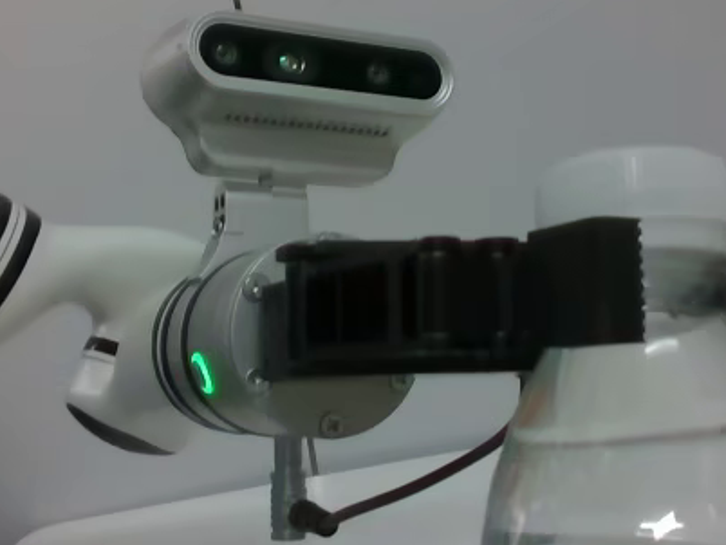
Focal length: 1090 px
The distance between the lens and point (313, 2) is 69.6 cm.
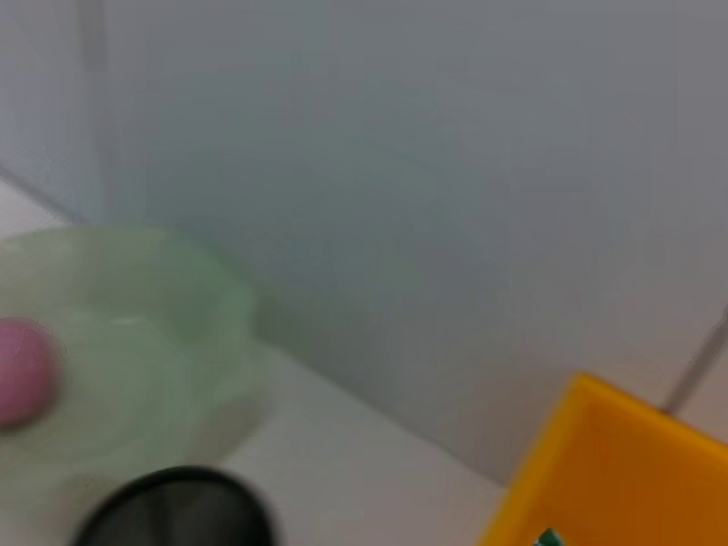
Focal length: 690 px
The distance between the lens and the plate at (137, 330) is 48.3 cm.
